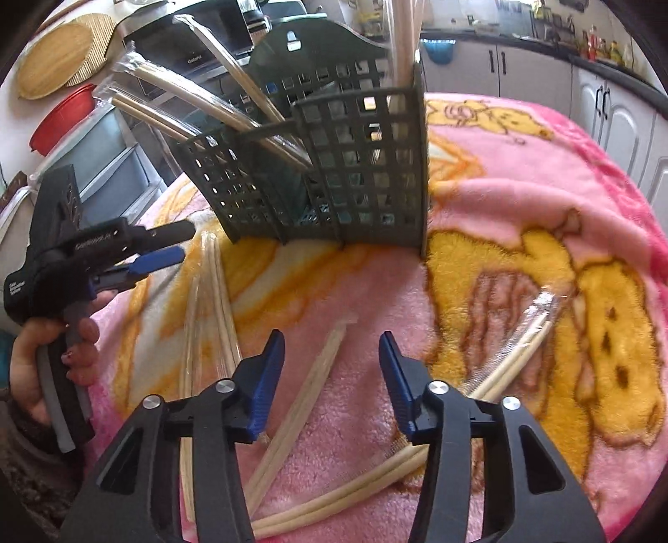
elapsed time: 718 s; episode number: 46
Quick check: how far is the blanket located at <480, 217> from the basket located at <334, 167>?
116 mm
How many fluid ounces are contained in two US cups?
16 fluid ounces
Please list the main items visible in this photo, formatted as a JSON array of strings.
["slotted basket", "pink blanket with cartoon print", "wrapped chopsticks", "robot gripper fingers", "hand holding a black and blue device", "red bowl", "plastic bins", "white cabinets", "dark countertop"]
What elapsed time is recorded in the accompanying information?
The recorded elapsed time is 718 s.
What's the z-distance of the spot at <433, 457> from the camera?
50 mm
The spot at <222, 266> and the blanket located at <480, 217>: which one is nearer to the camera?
the blanket located at <480, 217>
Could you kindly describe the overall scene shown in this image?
The photo shows a kitchen area in which a surface is covered by a plush pink blanket with a yellow cartoon animal print. A dark slotted basket holding long, thin sticks stands on it, with more sticks lying in front, some of them in clear wrapping. A hand at the left holds a black and blue device, and white cabinets are visible in the background.
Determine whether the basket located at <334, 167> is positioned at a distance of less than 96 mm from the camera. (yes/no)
no
